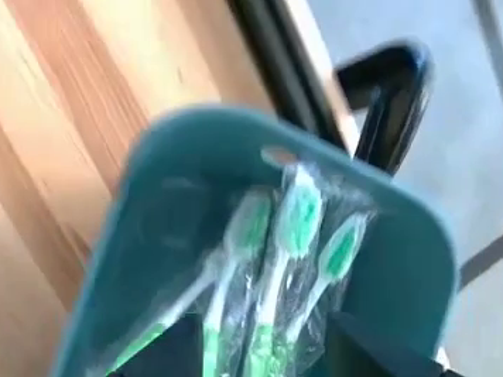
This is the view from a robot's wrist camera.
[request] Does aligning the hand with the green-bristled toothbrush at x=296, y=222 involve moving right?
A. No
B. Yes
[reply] B
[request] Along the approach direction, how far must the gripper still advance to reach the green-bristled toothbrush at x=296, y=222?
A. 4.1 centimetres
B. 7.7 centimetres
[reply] B
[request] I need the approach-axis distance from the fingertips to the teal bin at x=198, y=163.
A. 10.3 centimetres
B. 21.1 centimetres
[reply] A
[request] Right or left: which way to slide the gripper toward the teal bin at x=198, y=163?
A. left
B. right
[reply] A
